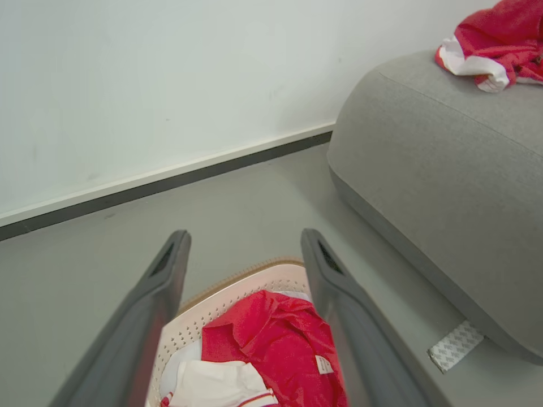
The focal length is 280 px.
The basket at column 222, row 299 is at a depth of 402 millimeters.
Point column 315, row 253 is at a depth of 92 millimeters.
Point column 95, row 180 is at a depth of 610 millimeters.
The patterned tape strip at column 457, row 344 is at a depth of 518 millimeters.
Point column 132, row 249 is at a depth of 589 millimeters.
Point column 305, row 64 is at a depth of 727 millimeters.
